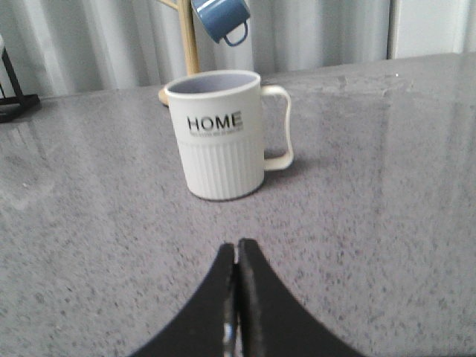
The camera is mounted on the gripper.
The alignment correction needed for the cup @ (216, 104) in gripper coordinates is 17 millimetres left and 22 millimetres up.
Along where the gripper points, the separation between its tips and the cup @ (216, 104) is 175 millimetres.
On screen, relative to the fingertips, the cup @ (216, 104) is higher.
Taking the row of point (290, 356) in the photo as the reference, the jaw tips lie above it.
